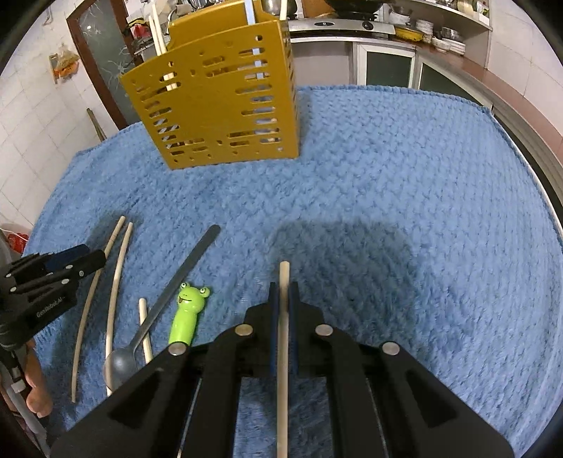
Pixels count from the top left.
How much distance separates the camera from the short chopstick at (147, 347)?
11.7 centimeters
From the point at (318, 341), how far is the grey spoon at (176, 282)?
11.5 centimeters
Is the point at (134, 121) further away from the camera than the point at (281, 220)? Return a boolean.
True
